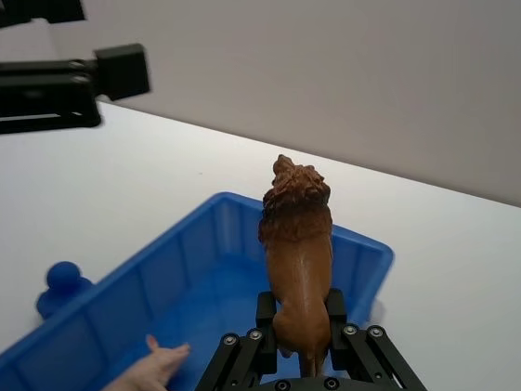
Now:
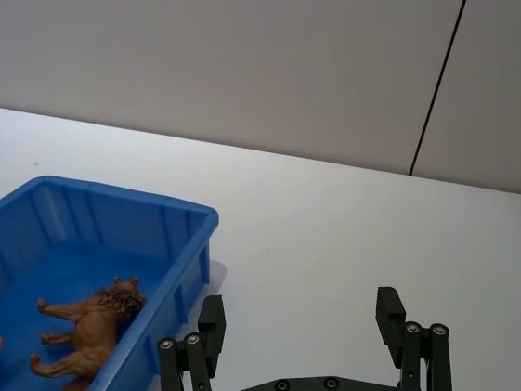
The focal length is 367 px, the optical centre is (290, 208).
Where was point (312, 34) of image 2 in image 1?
[491, 62]
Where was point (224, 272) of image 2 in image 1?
[383, 310]
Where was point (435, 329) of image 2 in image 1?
on the gripper
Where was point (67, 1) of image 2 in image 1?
[243, 27]
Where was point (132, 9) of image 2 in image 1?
[301, 34]
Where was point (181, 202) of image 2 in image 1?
[354, 234]
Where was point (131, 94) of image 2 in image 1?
[284, 112]
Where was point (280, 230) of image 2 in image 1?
[437, 271]
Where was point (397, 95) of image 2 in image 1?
out of view
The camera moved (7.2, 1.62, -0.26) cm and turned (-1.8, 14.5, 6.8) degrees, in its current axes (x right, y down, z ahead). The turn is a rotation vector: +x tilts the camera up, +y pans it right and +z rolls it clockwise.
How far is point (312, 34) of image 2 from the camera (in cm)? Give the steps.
In image 1: (491, 62)
Lens distortion: small
With the camera's turn undone = (491, 62) rotated by (1.8, -14.5, -6.8) degrees = (368, 47)
Disparity in x = 368 - 312 = 56 px
Pixels from centre = 368 - 290 = 78 px
Depth = (focal length * move right - pixels from centre * move ahead) / disparity = (367 * 7.2 - 78 * (-0.26)) / 56 = (2642.4 - (-20.28)) / 56 = 2662.68 / 56 = 47.5 cm
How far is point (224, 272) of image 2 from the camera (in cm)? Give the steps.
In image 1: (383, 310)
Lens distortion: small
With the camera's turn undone = (383, 310) rotated by (1.8, -14.5, -6.8) degrees = (298, 289)
Disparity in x = 298 - 224 = 74 px
Pixels from centre = 298 - 290 = 8 px
Depth = (focal length * move right - pixels from centre * move ahead) / disparity = (367 * 7.2 - 8 * (-0.26)) / 74 = (2642.4 - (-2.08)) / 74 = 2644.48 / 74 = 35.7 cm
